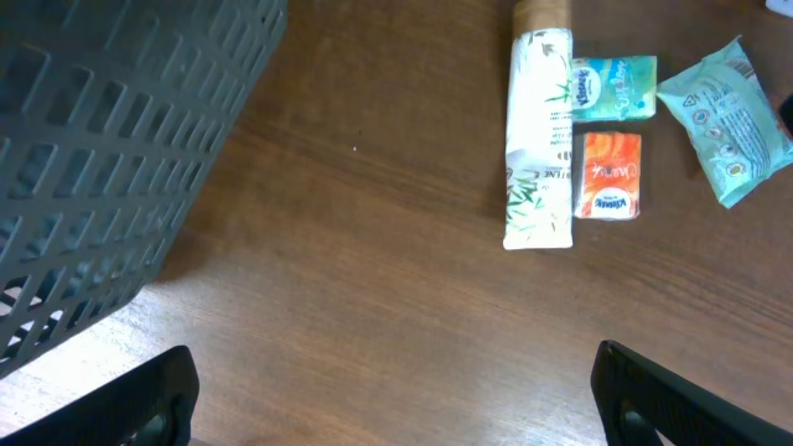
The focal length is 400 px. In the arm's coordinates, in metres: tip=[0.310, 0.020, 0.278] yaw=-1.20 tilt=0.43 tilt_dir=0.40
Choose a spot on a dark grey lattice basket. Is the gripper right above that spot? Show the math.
Dark grey lattice basket: at (130, 73)
Spot straight below the gripper: (401, 251)
Offset right in the picture ≈ -0.135 m
Offset up in the picture ≈ 0.105 m
Picture right, in the arm's axes = (cos(yaw), sin(yaw)) = (cos(-1.20), sin(-1.20)) = (0.362, -0.932)
Picture up, in the arm's axes = (-sin(yaw), cos(yaw)) = (0.932, 0.362)
Move = offset right · picture right + offset up · picture up = -0.135 · (0.362, -0.932) + 0.105 · (0.932, 0.362) = (0.049, 0.164) m
New position = tip + move = (0.310, 0.020) + (0.049, 0.164) = (0.359, 0.184) m
Distance to move = √(0.049² + 0.164²) = 0.171 m
Lined up (within 0.02 m)? 0.171 ≥ 0.02, so no
